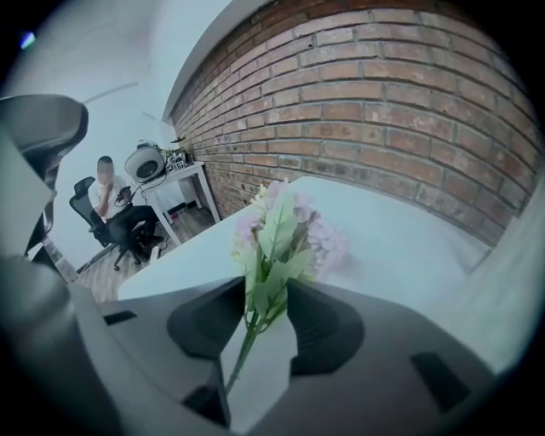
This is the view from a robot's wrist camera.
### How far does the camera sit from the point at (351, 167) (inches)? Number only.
12.8

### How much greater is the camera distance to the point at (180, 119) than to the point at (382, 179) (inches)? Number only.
30.5

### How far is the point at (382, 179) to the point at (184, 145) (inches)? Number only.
73.2

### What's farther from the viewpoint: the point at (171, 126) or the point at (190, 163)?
point at (171, 126)

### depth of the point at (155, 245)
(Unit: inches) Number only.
52.0

